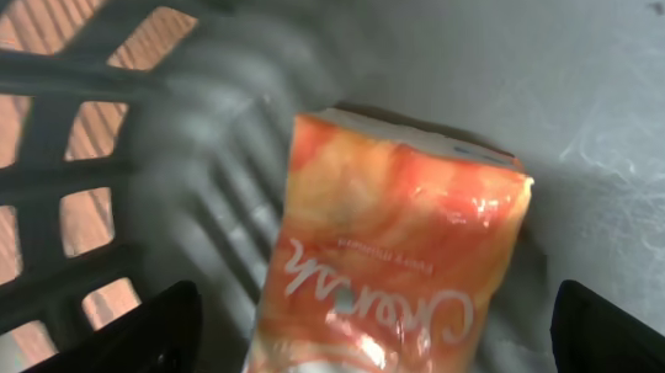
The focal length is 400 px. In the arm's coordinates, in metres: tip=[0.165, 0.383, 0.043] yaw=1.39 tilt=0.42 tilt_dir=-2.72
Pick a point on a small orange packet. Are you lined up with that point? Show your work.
Small orange packet: at (407, 200)
Spot straight below the gripper: (368, 304)
Error right in the image ≈ 0.010 m
Error up in the image ≈ 0.028 m
Image right, in the arm's axes = (cos(yaw), sin(yaw)) = (cos(1.39), sin(1.39)) = (0.180, 0.984)
Image up, in the arm's axes = (-sin(yaw), cos(yaw)) = (-0.984, 0.180)
Move = error right × image right + error up × image up = 0.010 × (0.180, 0.984) + 0.028 × (-0.984, 0.180) = (-0.026, 0.015) m
New position = tip + move = (0.165, 0.383) + (-0.026, 0.015) = (0.139, 0.398) m
Length of the move = √((-0.026)² + 0.015²) = 0.030 m
Lined up (within 0.02 m)? 0.030 ≥ 0.02, so no
